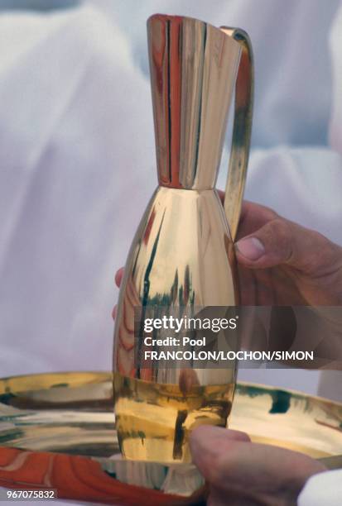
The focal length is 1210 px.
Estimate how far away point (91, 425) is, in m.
0.753
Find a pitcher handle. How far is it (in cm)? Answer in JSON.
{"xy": [240, 131], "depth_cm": 73.3}
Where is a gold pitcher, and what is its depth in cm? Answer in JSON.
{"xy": [183, 232], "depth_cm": 66.4}
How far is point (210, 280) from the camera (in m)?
0.668
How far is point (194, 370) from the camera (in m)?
0.663
